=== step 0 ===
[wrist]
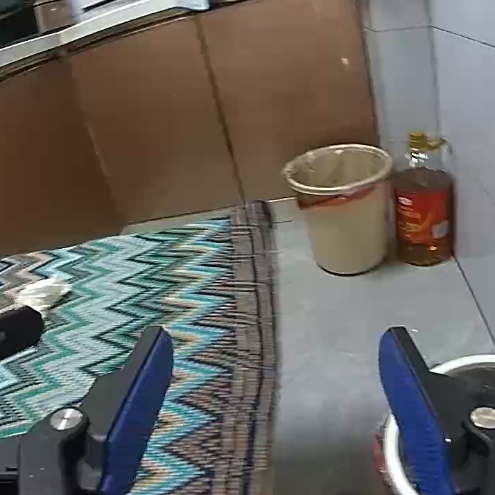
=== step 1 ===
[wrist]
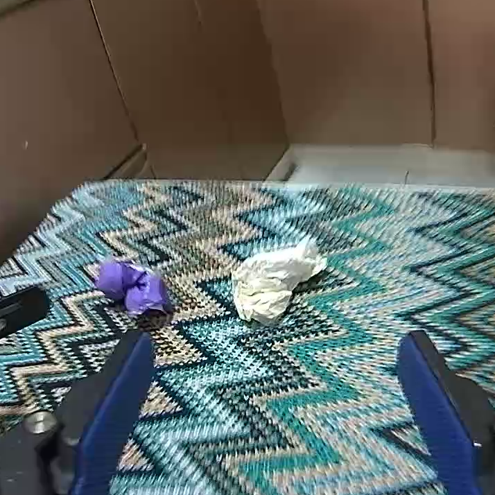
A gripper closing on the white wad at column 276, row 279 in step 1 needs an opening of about 4.1 cm.
